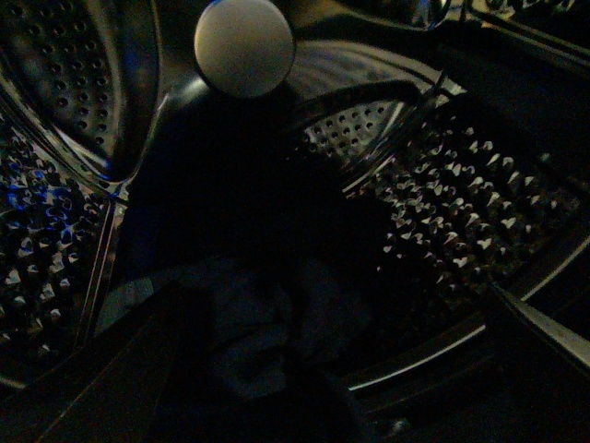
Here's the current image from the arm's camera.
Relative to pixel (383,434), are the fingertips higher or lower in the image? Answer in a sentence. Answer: The fingertips are higher in the image.
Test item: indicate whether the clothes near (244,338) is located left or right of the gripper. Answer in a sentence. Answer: Relative to my fingers, the clothes near (244,338) are on my left.
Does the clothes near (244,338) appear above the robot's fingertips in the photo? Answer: No.
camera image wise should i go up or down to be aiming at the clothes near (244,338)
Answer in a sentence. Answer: To be aimed dead at the clothes near (244,338), I should move in my camera view down.
